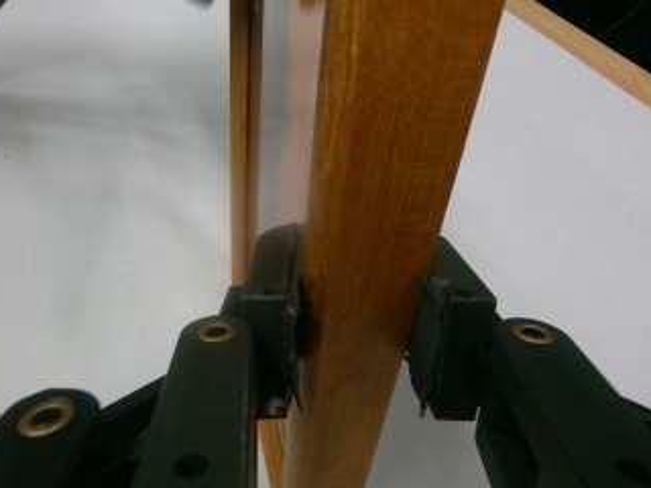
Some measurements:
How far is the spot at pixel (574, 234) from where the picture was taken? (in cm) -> Approximately 28.0cm
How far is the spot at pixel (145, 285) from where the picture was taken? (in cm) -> Approximately 22.9cm
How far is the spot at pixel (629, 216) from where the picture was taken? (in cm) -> Approximately 29.4cm
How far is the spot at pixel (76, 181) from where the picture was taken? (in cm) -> Approximately 27.0cm
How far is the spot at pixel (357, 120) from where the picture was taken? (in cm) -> Approximately 6.2cm
